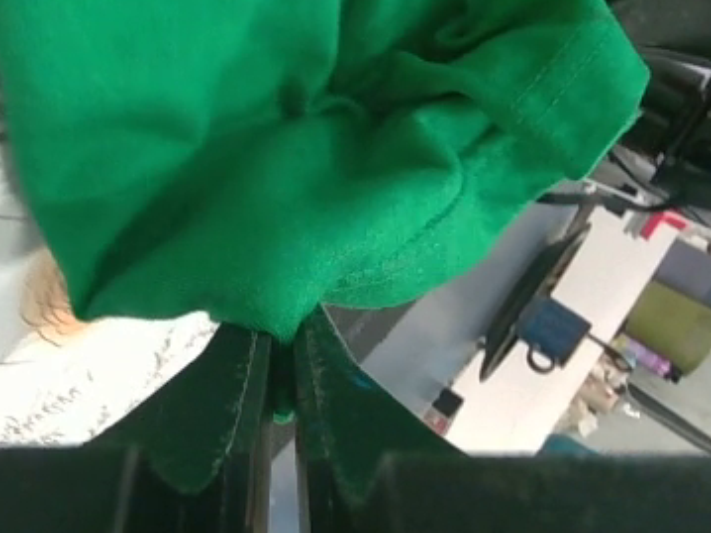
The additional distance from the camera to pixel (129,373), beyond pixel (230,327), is 8.8 cm.
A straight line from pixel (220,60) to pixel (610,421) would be 300.7 cm long.
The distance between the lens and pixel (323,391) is 9.8 cm.
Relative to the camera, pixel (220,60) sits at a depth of 14.3 cm.
